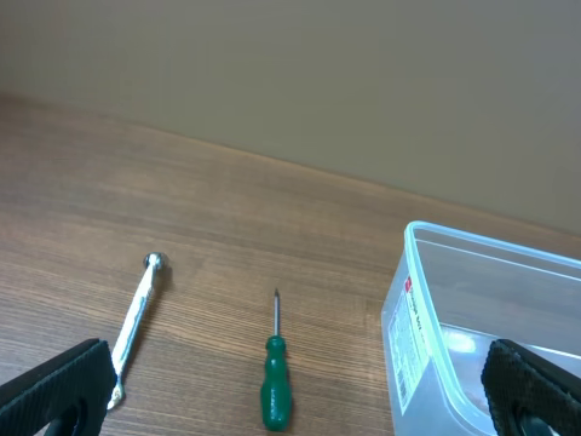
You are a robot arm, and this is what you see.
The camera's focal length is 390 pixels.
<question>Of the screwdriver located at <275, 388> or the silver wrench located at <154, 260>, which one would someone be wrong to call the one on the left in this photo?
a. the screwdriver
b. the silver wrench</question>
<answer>a.</answer>
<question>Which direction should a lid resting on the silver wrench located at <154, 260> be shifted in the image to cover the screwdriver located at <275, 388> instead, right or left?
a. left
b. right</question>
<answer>b.</answer>
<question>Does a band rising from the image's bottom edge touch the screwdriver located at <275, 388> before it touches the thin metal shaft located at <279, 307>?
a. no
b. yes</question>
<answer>b.</answer>
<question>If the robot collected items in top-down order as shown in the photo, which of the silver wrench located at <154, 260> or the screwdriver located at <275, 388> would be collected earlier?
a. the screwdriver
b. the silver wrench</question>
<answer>b.</answer>
